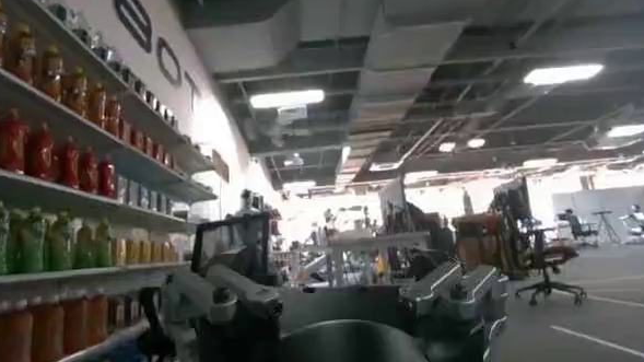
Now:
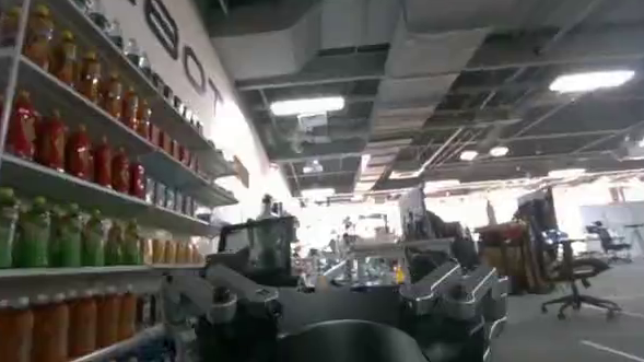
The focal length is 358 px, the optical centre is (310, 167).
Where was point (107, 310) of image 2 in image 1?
[76, 314]
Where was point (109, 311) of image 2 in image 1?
[79, 315]
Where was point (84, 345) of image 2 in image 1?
[51, 351]
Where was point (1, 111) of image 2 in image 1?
out of view
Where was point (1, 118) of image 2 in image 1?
out of view
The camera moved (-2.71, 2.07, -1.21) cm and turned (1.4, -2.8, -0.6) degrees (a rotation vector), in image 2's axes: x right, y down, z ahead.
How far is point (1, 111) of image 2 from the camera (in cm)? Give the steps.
In image 1: out of view, so can't triangulate
Depth by eye ~ 79.6 cm
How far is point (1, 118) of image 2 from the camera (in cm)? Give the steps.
In image 1: out of view, so can't triangulate
Depth by eye ~ 79.0 cm
